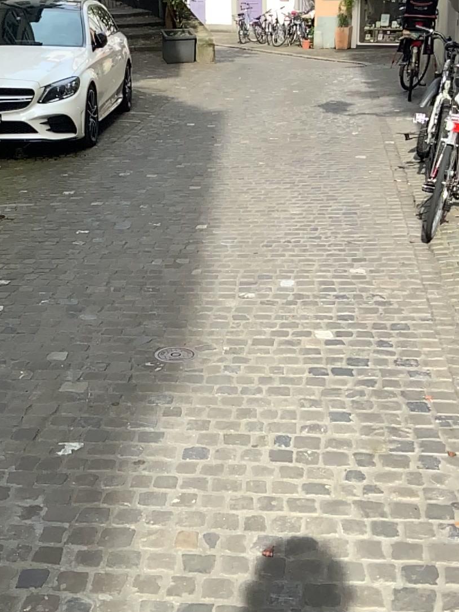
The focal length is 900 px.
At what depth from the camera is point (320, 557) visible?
100 inches

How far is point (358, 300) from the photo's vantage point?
14.7ft

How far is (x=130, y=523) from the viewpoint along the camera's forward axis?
8.83 feet

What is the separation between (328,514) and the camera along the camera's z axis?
8.98 feet

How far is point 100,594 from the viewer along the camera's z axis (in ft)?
7.82

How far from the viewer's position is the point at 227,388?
11.7ft

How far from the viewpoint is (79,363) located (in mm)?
3813

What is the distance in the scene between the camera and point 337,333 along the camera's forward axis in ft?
13.4

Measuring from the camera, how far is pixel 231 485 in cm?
289
